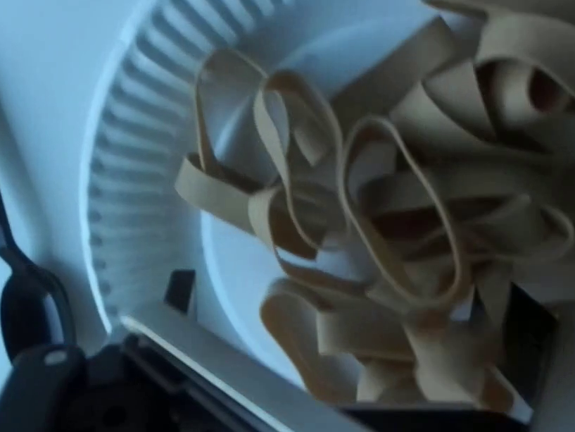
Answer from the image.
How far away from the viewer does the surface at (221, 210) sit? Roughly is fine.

About 0.17 metres.

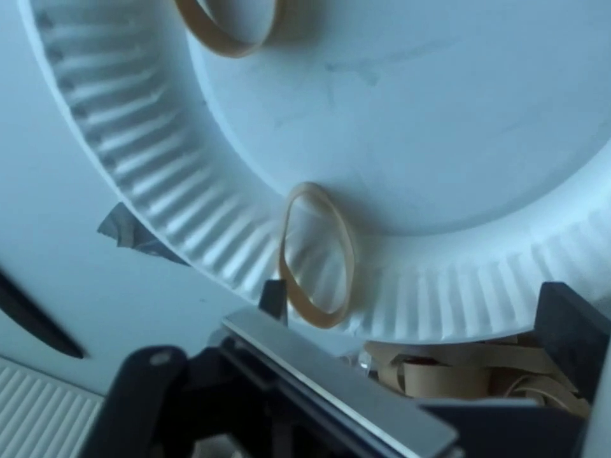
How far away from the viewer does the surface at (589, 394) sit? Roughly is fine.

About 0.13 metres.

